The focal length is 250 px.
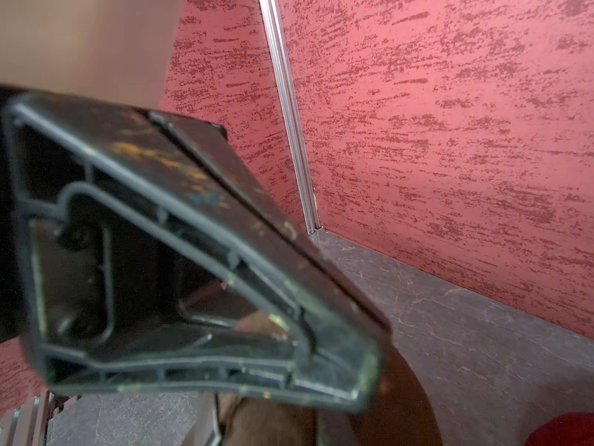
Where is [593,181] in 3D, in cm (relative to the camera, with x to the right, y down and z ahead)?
(38.8, -5.1, 30.5)

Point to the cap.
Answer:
[267,425]

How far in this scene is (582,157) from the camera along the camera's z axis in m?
0.30

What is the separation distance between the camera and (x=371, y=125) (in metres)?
0.54

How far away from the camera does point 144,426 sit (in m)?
0.44

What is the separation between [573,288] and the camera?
0.37 meters

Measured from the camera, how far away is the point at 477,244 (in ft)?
1.52

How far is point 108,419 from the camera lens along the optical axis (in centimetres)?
46.6

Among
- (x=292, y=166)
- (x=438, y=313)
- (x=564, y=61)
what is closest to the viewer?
(x=564, y=61)

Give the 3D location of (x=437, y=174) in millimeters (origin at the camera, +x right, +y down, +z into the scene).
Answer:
(271, -88, 466)

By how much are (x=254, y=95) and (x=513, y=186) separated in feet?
1.93

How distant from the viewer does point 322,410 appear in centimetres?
7.1

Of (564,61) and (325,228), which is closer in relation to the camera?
(564,61)

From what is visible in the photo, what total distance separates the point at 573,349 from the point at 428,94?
1.451 feet

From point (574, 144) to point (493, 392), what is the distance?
33.7cm

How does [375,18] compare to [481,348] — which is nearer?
[481,348]

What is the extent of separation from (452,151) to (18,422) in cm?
92.2

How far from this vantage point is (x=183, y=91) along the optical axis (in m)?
0.56
